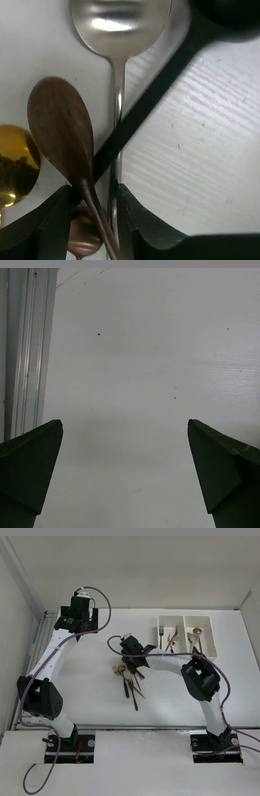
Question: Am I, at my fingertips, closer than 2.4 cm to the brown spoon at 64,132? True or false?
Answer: False

